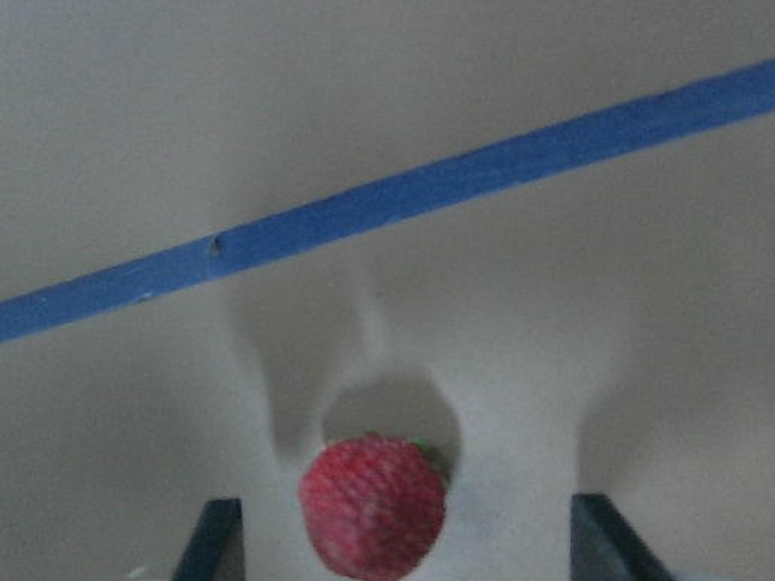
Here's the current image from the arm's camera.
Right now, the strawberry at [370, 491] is 2 cm from the gripper tips.
